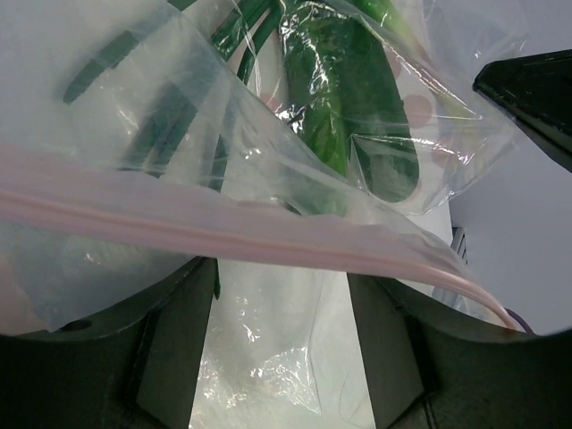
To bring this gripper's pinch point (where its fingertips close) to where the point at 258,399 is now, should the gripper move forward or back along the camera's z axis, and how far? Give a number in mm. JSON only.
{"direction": "forward", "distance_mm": 31}

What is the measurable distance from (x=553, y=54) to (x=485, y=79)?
0.030 metres

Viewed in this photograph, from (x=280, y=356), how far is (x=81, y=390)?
0.496 feet

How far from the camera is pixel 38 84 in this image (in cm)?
10.5

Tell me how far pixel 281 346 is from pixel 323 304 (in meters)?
0.047

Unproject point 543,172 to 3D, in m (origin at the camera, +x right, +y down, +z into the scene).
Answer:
(0.387, -0.068, 0.520)

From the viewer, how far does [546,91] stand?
0.167 metres

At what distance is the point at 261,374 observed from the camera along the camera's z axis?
7.17 inches

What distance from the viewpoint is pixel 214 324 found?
0.522ft

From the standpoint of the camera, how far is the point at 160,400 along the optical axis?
0.085m

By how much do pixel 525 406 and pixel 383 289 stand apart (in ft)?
0.179

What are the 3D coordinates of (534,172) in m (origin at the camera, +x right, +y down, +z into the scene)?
(0.377, -0.070, 0.525)

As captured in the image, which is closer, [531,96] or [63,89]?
[63,89]

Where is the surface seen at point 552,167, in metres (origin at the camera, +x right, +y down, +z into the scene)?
(0.393, -0.074, 0.510)

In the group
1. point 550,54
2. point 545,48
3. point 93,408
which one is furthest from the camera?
point 545,48

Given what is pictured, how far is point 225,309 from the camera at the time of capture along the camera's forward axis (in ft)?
0.540

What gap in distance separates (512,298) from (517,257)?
3.60 inches

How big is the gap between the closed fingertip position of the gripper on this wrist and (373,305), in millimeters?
49

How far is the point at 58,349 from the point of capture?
4.7cm

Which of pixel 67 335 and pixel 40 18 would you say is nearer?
pixel 67 335

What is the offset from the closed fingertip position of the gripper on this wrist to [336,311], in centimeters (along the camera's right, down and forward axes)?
(3.7, 4.7, 9.8)

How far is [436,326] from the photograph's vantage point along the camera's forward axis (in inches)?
2.82

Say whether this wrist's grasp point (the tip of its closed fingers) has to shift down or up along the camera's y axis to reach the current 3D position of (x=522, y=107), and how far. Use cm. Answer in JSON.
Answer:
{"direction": "up", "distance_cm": 7.4}

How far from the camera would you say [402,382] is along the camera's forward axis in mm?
83

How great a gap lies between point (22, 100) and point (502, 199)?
636mm

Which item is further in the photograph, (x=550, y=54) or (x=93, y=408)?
(x=550, y=54)

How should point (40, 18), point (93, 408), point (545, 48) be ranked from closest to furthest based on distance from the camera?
point (93, 408) < point (40, 18) < point (545, 48)
